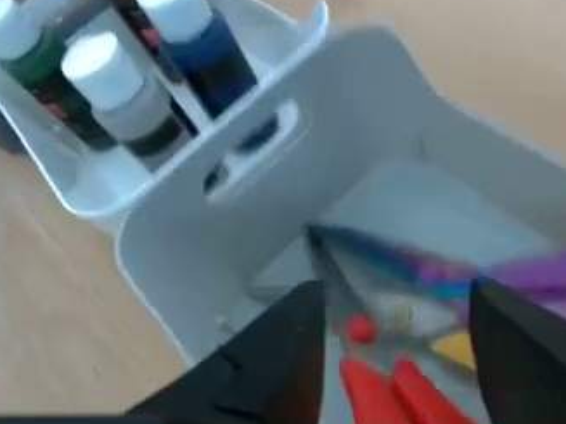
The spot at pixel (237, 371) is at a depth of 7 cm.
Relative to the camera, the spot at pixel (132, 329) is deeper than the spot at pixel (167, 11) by 4 cm.
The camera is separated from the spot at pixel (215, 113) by 29 cm.
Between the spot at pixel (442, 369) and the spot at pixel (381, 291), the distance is 4 cm.
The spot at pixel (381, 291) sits 24 cm from the camera.
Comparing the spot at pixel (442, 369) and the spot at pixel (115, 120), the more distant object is the spot at pixel (115, 120).
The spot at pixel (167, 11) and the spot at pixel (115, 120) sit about 5 cm from each other.
